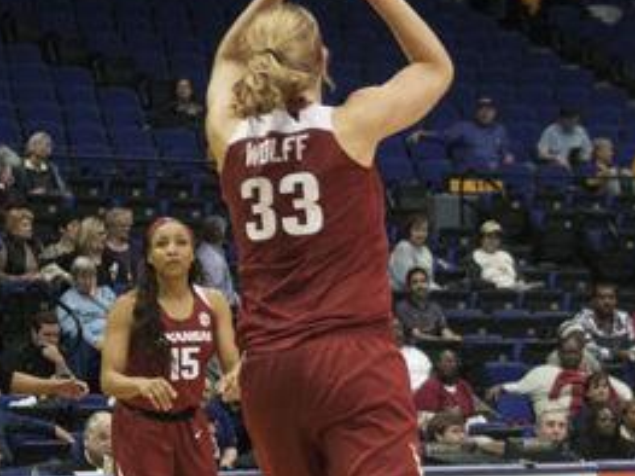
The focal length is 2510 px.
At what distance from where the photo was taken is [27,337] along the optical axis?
18.4m

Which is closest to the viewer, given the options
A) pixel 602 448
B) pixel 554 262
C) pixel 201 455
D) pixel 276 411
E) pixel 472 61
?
pixel 276 411

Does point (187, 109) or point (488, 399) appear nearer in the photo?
point (488, 399)

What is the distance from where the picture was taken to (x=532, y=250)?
24152mm

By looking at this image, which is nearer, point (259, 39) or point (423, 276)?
point (259, 39)

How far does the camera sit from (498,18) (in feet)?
105

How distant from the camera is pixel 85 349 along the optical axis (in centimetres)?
1800

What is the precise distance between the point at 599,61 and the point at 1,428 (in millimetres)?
16030

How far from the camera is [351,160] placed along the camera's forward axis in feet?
21.3

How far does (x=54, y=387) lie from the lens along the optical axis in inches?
458

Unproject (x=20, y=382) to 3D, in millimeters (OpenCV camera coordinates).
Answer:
(-1388, 680, 11885)

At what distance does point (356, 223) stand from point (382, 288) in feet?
0.62

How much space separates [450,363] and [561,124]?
8156mm

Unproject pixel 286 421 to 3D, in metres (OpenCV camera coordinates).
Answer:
(-0.08, 0.47, 6.44)

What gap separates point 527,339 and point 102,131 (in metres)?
5.38

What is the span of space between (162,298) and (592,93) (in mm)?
18820

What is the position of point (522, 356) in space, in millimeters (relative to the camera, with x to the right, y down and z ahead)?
(1695, 978, 20711)

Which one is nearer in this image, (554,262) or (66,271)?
(66,271)

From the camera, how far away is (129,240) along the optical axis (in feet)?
64.5

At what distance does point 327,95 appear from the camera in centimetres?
2559

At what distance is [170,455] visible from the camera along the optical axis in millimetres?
10860

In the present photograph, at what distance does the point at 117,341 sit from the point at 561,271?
13065 mm

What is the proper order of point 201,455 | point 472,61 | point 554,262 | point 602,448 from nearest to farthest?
point 201,455
point 602,448
point 554,262
point 472,61
